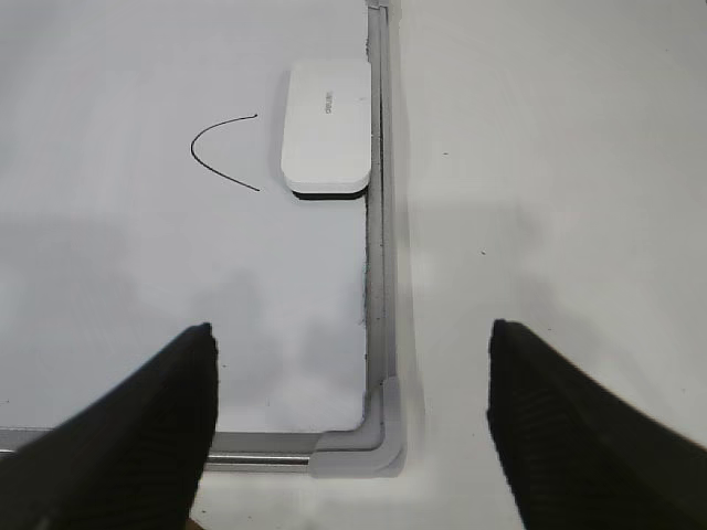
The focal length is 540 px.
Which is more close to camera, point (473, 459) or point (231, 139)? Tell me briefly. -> Point (473, 459) sits closer.
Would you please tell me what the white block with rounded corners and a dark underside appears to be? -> A whiteboard eraser
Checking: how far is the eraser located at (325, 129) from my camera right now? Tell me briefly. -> Maybe 38.4 cm.
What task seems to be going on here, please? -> Probably wiping a mark off a whiteboard
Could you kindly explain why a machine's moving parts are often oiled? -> Oil reduces friction, so the parts move smoothly and wear out more slowly.
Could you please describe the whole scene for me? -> A white board with a grey metal frame and a rounded plastic corner lies on a pale surface. A white block with rounded corners and a dark underside rests on the board, next to a thin black curved line. Two dark gripper fingers reach in from the lower edge of the photo.
